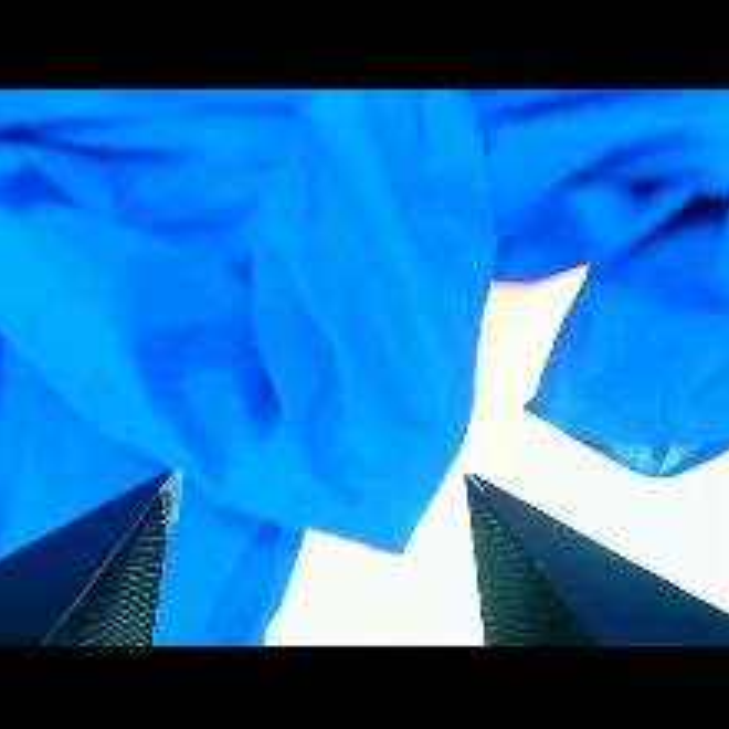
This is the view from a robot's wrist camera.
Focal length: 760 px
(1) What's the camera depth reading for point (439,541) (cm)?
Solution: 38.9
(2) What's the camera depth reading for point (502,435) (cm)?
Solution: 38.0
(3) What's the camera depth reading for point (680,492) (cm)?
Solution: 35.9
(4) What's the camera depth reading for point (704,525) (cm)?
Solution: 35.6
